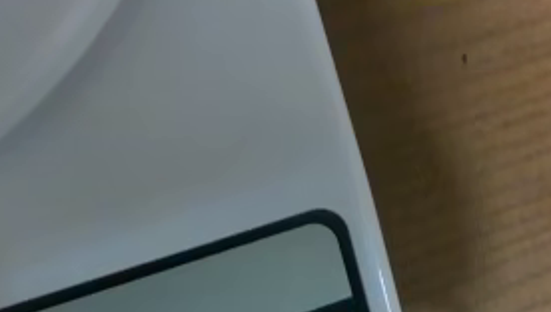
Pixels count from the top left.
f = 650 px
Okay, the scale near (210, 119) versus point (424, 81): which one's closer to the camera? It looks like the scale near (210, 119) is nearer.
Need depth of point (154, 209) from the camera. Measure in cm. About 9.6 centimeters from the camera.
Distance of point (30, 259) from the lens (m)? Close to 0.093 meters.
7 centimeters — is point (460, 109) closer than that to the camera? no
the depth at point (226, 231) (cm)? Maybe 9.7 centimeters.
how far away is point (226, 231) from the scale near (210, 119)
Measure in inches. approx 0.6 inches
